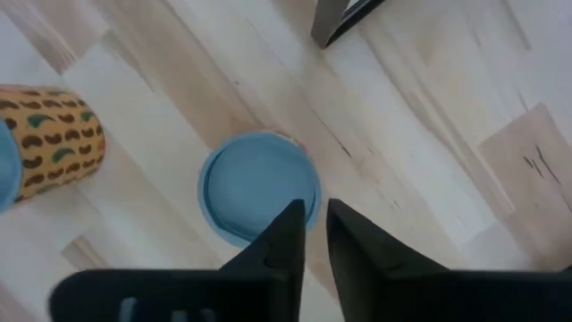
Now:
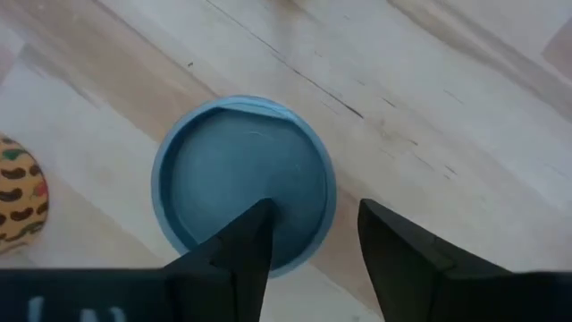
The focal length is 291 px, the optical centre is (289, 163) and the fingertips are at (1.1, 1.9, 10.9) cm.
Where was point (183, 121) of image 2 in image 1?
[232, 139]
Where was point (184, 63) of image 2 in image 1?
[232, 80]
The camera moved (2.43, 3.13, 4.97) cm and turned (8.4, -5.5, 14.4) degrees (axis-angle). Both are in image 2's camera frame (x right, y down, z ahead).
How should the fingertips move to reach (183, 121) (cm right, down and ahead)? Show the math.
Match in image 1: (232, 139)
Lens distortion: small
Without the rotation = (232, 139) rotated by (-8.4, 5.5, -14.4) degrees = (261, 193)
Disparity in x = 261 - 183 = 78 px
Pixels from centre = 261 - 289 = -28 px
Depth = (focal length * move right - pixels from centre * move ahead) / disparity = (291 * 2.43 - (-28) * 4.97) / 78 = (707.13 - (-139.16)) / 78 = 846.29 / 78 = 10.8 cm
Right of the camera = (x - centre x) * depth / focal length = (183 - 289) * 10.8 / 291 = -3.9 cm
Down from the camera = (y - centre y) * depth / focal length = (121 - 163) * 10.8 / 291 = -1.6 cm
From the fingertips = (right, down, depth) - fingertips = (-3.9, -1.6, 10.8) - (1.1, 1.9, 10.9) = (-5.0, -3.5, -0.1) cm
Between the fingers? no
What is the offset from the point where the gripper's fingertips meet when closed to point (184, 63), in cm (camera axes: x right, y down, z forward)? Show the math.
Match in image 1: (232, 80)
Lens distortion: small
Without the rotation = (232, 80) rotated by (-8.4, 5.5, -14.4) degrees = (249, 138)
Disparity in y = 138 - 63 = 75 px
Pixels from centre = 138 - 163 = -25 px
Depth = (focal length * move down - pixels from centre * move ahead) / disparity = (291 * 3.13 - (-25) * 4.97) / 75 = (910.83 - (-124.25)) / 75 = 1035.08 / 75 = 13.8 cm
Right of the camera = (x - centre x) * depth / focal length = (184 - 289) * 13.8 / 291 = -5.0 cm
Down from the camera = (y - centre y) * depth / focal length = (63 - 163) * 13.8 / 291 = -4.7 cm
From the fingertips = (right, down, depth) - fingertips = (-5.0, -4.7, 13.8) - (1.1, 1.9, 10.9) = (-6.1, -6.6, 2.9) cm
Between the fingers? no
